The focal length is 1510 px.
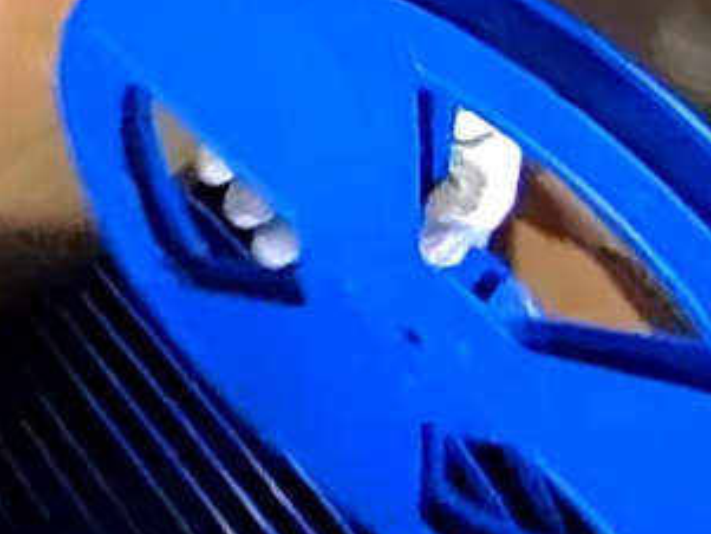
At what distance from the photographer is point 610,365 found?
0.480 meters

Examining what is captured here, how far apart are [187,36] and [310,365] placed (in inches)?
6.29

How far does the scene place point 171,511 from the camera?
801 mm

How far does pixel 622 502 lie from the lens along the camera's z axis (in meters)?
0.525

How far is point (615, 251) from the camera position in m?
0.622

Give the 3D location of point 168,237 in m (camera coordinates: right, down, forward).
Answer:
(-0.076, -0.012, 0.609)

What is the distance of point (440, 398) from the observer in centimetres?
55.8

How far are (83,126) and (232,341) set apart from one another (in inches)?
4.40

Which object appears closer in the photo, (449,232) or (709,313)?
(709,313)

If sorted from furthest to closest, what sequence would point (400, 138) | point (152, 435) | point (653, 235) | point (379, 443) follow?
point (152, 435) → point (379, 443) → point (400, 138) → point (653, 235)

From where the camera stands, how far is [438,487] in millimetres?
604

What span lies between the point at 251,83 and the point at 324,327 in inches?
4.64

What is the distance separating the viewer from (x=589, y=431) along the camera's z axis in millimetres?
508

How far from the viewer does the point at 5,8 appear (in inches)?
29.51

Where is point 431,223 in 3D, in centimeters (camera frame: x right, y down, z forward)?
(2.4, -1.4, 47.8)

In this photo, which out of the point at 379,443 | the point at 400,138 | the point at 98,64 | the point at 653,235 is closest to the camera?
the point at 653,235

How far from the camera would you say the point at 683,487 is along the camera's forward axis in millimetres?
489

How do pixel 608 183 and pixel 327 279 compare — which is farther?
pixel 327 279

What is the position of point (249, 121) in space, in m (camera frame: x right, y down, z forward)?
(-0.036, -0.049, 0.505)

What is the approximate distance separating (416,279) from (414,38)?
11.2 centimetres

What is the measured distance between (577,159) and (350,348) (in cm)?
17.9

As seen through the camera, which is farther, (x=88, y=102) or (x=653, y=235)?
(x=88, y=102)

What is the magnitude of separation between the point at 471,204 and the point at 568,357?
60 mm
